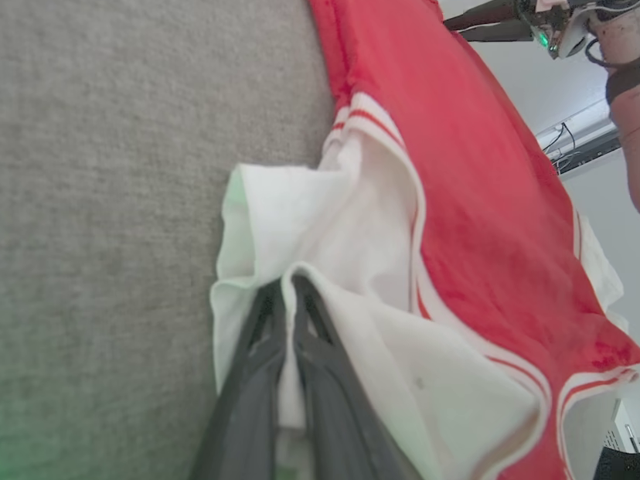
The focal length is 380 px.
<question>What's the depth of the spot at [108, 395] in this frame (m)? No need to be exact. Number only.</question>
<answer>0.06</answer>
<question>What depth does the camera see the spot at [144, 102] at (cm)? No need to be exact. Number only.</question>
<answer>8</answer>
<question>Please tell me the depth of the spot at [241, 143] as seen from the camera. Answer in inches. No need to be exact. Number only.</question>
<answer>4</answer>
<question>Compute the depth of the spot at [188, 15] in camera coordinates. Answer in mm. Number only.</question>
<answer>98</answer>
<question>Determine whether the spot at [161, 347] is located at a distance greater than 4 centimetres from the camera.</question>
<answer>Yes.</answer>
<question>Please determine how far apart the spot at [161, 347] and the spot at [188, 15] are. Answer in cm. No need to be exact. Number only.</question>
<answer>8</answer>
